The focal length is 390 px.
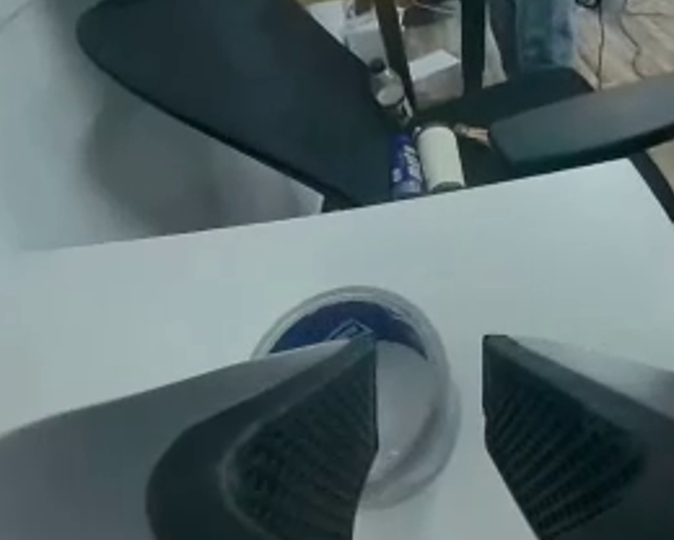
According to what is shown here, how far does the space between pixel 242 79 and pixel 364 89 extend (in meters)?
0.315

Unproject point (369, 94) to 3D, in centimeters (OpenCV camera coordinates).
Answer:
(5.6, -34.8, 73.2)

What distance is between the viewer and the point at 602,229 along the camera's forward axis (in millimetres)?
201

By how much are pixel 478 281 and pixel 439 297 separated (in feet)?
0.079

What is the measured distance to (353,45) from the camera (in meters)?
1.800

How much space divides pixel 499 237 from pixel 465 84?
0.775 meters

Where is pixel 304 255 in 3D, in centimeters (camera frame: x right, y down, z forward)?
(-2.2, -0.9, 27.7)

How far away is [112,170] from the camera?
542 mm

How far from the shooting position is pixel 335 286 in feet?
0.833

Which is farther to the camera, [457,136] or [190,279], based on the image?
[457,136]

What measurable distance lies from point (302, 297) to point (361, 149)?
0.452 meters

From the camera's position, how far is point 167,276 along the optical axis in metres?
0.310

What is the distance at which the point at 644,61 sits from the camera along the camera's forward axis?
4.233 ft

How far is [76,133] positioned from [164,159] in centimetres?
17.8

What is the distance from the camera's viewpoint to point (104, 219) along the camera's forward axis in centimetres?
53.1

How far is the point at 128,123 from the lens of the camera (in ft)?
1.848

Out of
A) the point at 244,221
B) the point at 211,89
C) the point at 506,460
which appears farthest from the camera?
the point at 244,221

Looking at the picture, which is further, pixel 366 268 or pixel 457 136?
pixel 457 136

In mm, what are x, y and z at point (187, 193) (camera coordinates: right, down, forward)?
(-269, -126, 700)

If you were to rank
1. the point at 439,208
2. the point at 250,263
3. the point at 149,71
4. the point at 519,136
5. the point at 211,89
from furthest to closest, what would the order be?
the point at 211,89
the point at 149,71
the point at 519,136
the point at 250,263
the point at 439,208

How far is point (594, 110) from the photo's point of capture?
297mm

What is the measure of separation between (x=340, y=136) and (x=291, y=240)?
0.377 meters

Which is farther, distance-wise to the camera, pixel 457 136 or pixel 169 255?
pixel 457 136
